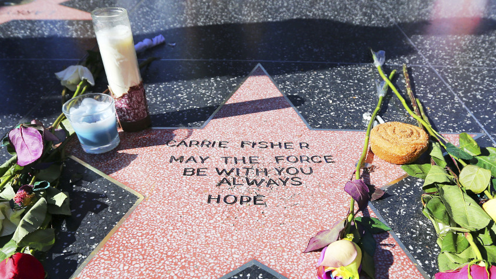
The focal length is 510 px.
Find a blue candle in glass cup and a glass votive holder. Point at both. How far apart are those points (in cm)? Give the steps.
Blue candle in glass cup: pixel (94, 121), depth ≈ 72.1 cm
Glass votive holder: pixel (121, 66), depth ≈ 73.1 cm
Gap in the image plane ≈ 8.8 cm
Depth gap = 73.1 - 72.1 = 1.0 cm
Straight-line distance = √(gap in the image plane² + depth gap²) = √(8.8² + 1.0²) = 8.9 cm
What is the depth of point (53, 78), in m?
0.96
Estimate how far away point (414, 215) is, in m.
0.67
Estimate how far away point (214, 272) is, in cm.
58.6
